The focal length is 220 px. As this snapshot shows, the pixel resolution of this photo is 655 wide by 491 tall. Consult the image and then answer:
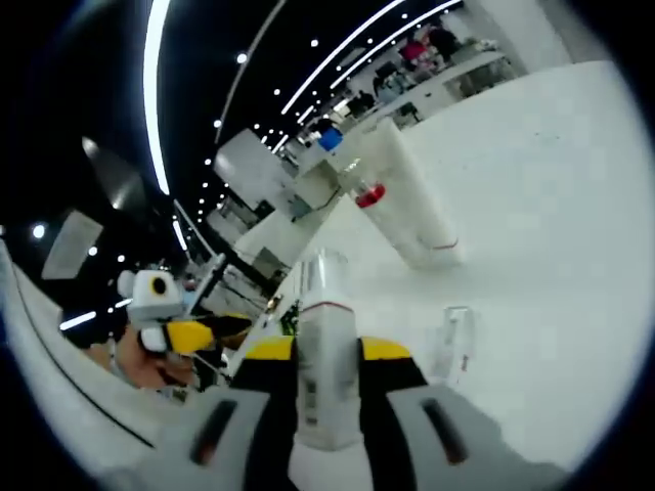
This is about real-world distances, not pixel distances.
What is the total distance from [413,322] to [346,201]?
0.563m

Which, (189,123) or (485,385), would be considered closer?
(485,385)

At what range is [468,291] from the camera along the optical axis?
196mm

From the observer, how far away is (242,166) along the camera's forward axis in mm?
4040

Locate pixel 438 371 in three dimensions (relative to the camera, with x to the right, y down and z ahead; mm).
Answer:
(105, 124, 158)

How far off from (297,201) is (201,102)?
2682 millimetres

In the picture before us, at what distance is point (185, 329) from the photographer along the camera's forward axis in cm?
13.6

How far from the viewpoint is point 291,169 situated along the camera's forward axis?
12.619 ft

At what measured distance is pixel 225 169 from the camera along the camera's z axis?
4.056 m

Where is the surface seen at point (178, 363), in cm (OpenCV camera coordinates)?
(-18.2, 14.7, 18.1)

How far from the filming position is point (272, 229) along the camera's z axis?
82.24 inches

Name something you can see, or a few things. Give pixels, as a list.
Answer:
- white table (553,235)
- clear cap (325,338)

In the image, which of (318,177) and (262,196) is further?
(262,196)

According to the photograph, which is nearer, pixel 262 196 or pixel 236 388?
pixel 236 388

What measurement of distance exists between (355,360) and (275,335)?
0.389m

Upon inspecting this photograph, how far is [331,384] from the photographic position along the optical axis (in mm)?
84

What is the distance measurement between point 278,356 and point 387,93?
140.30 inches

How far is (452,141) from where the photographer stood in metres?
0.457
